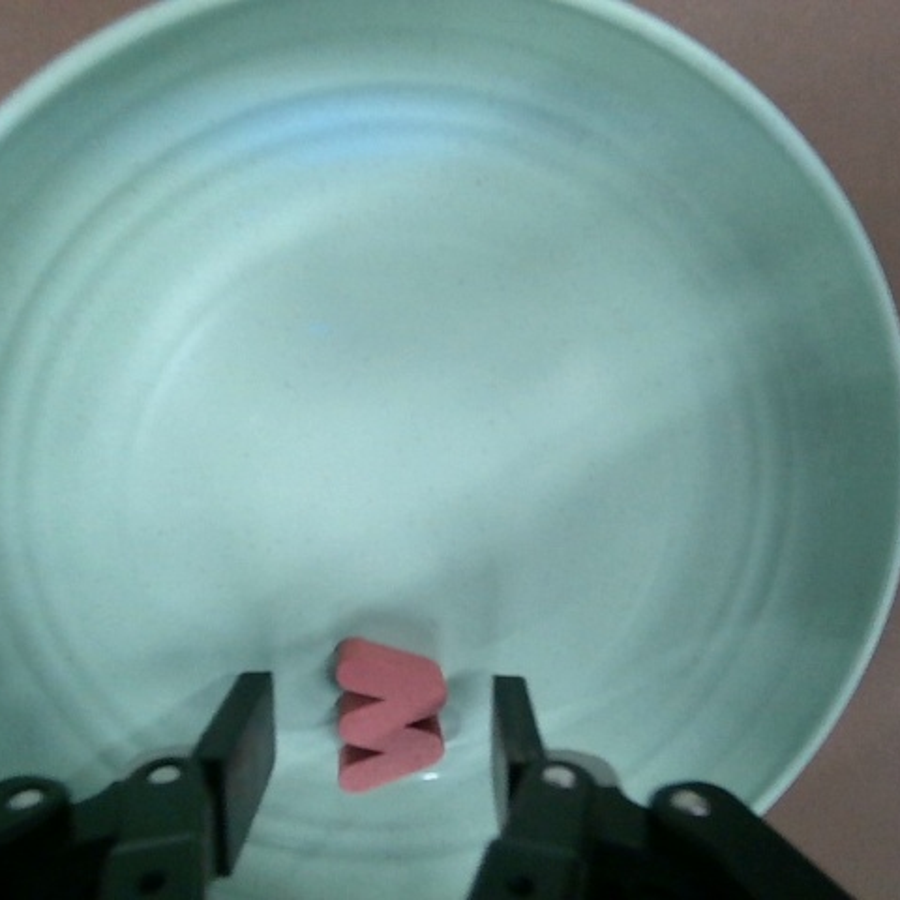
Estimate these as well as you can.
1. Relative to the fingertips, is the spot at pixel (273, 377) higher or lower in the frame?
higher
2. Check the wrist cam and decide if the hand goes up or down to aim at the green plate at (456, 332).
up
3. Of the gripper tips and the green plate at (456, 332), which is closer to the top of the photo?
the green plate at (456, 332)
